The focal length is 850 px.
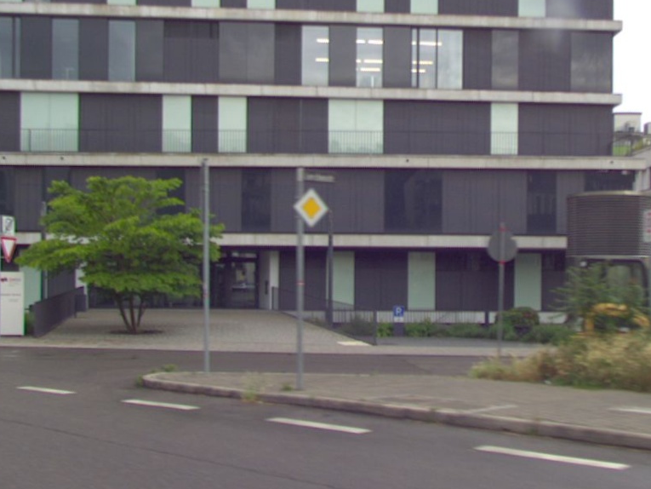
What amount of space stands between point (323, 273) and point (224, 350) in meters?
15.1

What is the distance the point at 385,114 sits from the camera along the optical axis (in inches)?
1669

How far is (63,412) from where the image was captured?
39.8 ft

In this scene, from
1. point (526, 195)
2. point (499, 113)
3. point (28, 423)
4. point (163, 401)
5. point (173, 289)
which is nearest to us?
point (28, 423)

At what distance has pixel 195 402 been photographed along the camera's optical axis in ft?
42.9

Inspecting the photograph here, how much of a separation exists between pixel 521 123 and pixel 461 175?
203 inches

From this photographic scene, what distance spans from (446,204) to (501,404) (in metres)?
28.7

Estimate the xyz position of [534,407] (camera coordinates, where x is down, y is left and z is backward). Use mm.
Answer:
(2150, -2851, -11378)

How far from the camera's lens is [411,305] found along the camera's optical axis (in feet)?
138

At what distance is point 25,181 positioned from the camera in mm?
40848

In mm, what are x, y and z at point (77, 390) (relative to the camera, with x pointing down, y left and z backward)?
(2643, 4581, -15872)

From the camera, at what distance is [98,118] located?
41986 millimetres

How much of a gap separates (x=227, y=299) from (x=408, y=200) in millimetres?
18566

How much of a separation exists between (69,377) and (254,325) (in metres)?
18.3

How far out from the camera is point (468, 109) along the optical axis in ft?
139

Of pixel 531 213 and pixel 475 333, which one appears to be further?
pixel 531 213

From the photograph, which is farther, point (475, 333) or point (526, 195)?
point (526, 195)

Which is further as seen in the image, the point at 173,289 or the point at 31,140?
the point at 31,140

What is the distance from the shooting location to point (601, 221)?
3262cm

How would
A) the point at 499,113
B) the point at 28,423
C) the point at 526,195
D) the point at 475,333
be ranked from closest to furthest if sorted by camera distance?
the point at 28,423, the point at 475,333, the point at 526,195, the point at 499,113

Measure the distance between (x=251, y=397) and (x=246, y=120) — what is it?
31349 mm

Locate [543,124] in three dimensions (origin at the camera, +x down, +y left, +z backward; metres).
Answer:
(-5.85, -11.01, -42.62)

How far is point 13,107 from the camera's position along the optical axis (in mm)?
41835
